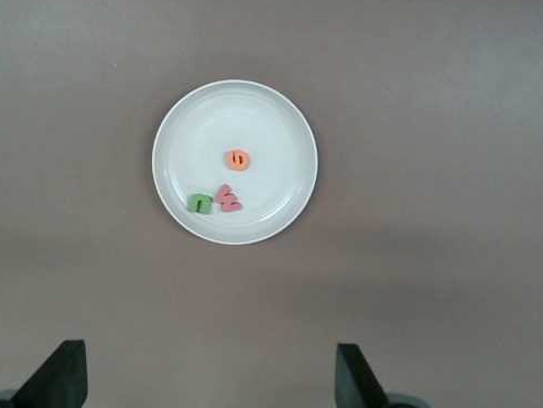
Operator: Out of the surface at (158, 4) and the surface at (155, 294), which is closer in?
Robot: the surface at (158, 4)
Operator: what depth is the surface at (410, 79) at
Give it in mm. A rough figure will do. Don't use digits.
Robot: five hundred twenty-six millimetres
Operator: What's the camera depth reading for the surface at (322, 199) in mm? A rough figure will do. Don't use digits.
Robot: five hundred forty-nine millimetres
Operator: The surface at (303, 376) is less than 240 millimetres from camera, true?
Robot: no
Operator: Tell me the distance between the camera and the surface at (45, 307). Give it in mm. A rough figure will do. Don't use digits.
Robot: five hundred fifty-one millimetres
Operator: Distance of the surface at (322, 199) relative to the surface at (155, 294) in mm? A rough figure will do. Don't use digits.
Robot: two hundred fifty-two millimetres
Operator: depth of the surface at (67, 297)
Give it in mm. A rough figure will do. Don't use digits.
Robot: five hundred fifty millimetres
